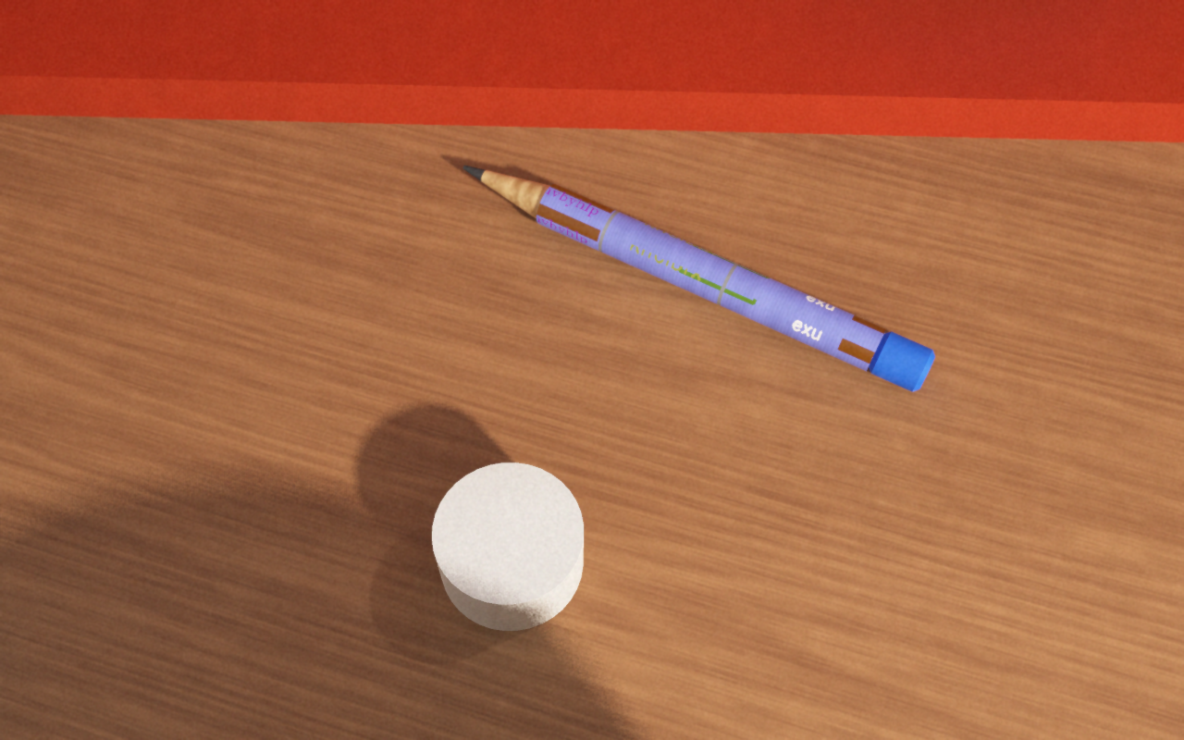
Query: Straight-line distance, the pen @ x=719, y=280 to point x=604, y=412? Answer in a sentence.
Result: In the real scene, the pen @ x=719, y=280 and point x=604, y=412 are separated by 3.4 cm, point to point.
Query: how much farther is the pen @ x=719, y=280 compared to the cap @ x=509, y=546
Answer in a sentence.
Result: Measured from the camera, the pen @ x=719, y=280 sits behind the cap @ x=509, y=546 by 3.4 cm.
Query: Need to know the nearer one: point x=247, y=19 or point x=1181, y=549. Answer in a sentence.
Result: Comparing point x=247, y=19 and point x=1181, y=549, the smaller distance from the camera belongs to point x=1181, y=549.
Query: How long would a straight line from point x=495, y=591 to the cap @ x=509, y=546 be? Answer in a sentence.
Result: distance from point x=495, y=591 to the cap @ x=509, y=546 is roughly 0.8 cm
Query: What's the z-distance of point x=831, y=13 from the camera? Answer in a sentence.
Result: Point x=831, y=13 is at a depth of 24.9 cm.
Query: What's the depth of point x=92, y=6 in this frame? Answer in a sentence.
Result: The estimated depth of point x=92, y=6 from the camera is 24.7 cm.
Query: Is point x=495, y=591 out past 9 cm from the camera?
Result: yep
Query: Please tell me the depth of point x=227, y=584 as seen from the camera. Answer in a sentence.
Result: Along the camera's viewing axis, point x=227, y=584 is 19.3 cm out.
